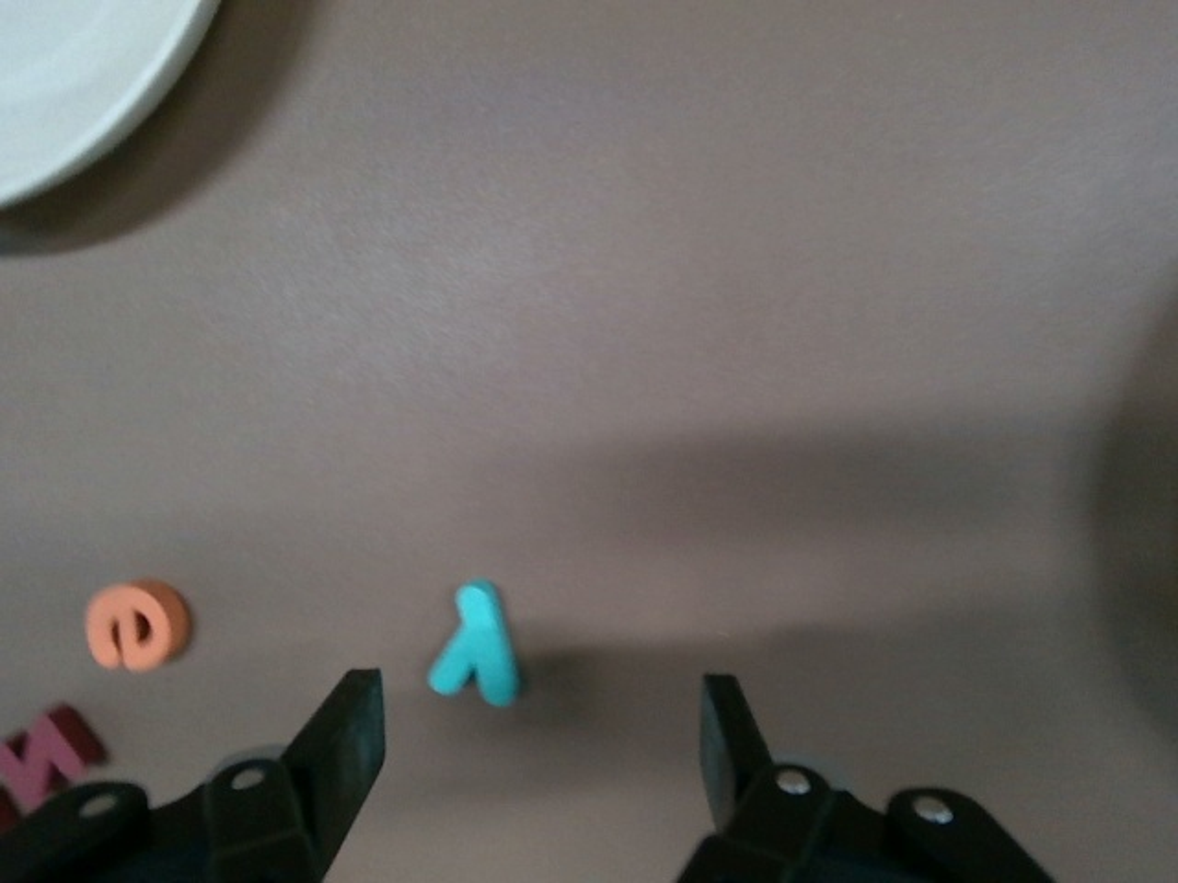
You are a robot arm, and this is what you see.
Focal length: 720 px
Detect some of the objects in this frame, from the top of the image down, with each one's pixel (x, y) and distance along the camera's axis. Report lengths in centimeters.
- white plate: [76, 76], 18.4 cm
- orange letter: [138, 626], 20.1 cm

